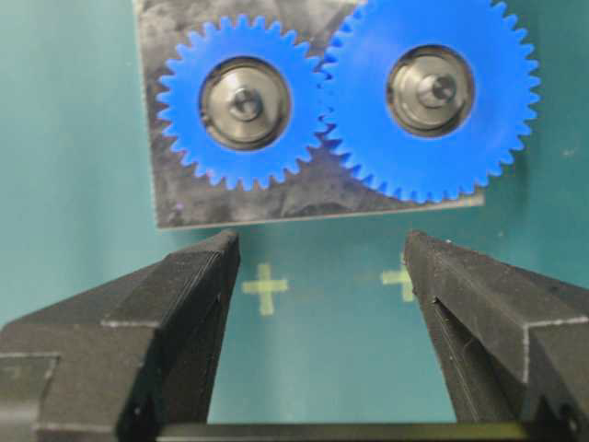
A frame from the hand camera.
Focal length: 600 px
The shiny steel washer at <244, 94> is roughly 34mm across.
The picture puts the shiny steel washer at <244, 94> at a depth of 210mm.
